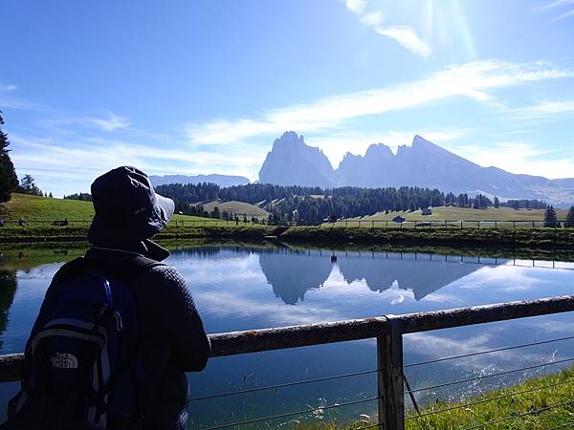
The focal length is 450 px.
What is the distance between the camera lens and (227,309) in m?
20.0

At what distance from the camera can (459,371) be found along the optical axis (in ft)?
38.9

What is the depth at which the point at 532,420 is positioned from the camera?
183 inches

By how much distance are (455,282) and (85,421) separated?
30.2 meters

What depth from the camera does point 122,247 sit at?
2.08 meters

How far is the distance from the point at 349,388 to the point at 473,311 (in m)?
7.98

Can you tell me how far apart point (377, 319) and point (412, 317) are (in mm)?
294

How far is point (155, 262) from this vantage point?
202 centimetres

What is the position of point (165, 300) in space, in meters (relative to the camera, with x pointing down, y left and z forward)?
(0.36, 0.51, 1.92)

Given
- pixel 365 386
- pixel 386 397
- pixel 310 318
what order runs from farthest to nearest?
1. pixel 310 318
2. pixel 365 386
3. pixel 386 397

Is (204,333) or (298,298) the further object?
(298,298)

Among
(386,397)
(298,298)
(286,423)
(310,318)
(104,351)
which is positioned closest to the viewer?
(104,351)

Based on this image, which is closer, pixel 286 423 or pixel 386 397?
pixel 386 397

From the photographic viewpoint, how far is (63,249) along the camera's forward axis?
162ft

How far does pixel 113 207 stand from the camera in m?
2.06

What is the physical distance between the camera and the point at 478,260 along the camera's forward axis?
135 ft

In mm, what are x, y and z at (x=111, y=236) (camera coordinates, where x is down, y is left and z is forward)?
(98, 796, 2059)

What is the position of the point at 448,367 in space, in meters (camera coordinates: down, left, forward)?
(4.04, -4.27, 12.03)

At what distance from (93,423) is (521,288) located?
27.7m

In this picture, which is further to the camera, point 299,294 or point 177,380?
point 299,294

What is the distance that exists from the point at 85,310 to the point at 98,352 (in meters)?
0.17

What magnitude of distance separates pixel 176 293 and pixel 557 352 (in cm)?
1373

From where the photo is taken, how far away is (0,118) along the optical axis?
65750 mm
